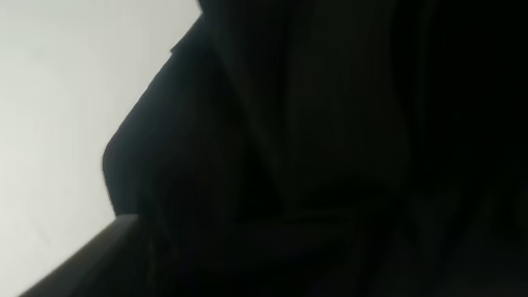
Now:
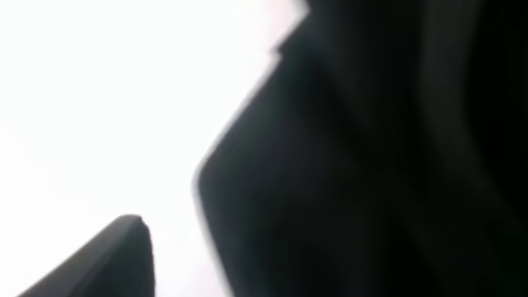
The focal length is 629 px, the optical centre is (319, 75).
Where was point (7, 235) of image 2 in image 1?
out of view
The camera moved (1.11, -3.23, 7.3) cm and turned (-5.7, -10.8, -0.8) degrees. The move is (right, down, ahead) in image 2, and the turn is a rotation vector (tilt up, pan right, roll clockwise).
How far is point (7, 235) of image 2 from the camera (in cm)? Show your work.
In image 1: out of view, so can't triangulate
Depth ≈ 23.7 cm
